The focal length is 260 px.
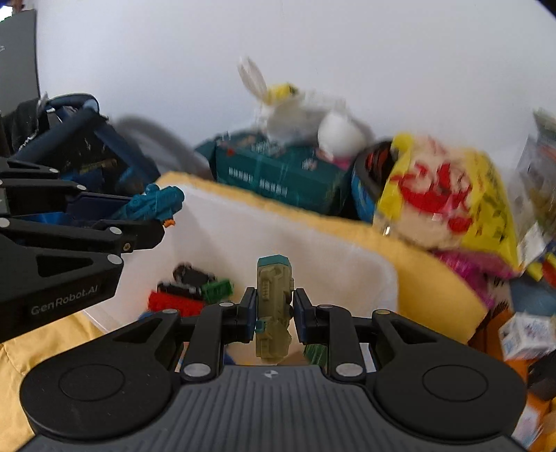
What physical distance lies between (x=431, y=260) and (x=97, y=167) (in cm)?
95.8

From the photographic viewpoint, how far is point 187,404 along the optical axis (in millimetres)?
41

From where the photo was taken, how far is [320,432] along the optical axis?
3.5cm

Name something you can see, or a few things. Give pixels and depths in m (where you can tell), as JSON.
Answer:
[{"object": "red brick", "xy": [174, 304]}, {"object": "open white plastic bin", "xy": [313, 250], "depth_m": 0.262}, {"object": "yellow cloth", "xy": [417, 271], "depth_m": 0.321}, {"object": "green brick", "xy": [217, 290], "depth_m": 0.321}, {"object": "dark toy car", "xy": [193, 275], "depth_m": 0.336}]

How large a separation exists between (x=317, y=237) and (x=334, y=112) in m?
0.31

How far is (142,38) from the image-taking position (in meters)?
0.61

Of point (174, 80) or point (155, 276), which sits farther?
point (174, 80)

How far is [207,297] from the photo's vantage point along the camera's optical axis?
31.2 cm

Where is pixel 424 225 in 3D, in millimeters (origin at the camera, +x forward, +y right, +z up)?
(311, 205, 7)

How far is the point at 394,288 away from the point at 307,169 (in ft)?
0.97

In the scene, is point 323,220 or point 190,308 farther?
point 323,220

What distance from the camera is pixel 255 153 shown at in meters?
0.48

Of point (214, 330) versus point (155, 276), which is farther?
point (155, 276)

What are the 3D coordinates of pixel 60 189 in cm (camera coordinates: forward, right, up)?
(11.2, -12.5, 2.4)

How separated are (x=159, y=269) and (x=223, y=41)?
586 millimetres

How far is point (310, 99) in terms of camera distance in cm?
44.0

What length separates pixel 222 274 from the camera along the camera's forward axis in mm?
336

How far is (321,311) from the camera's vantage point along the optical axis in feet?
0.32
